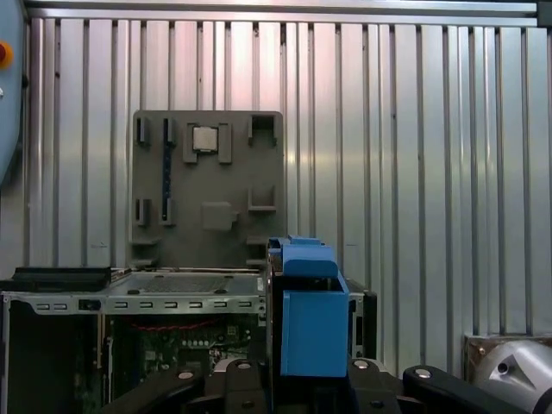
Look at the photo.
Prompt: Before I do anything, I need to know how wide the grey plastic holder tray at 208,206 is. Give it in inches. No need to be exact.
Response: 8 inches

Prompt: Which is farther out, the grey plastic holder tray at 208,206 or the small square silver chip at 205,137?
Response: the small square silver chip

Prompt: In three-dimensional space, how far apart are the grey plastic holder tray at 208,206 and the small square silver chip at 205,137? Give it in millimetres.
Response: 164 millimetres

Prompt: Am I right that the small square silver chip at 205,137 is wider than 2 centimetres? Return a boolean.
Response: true

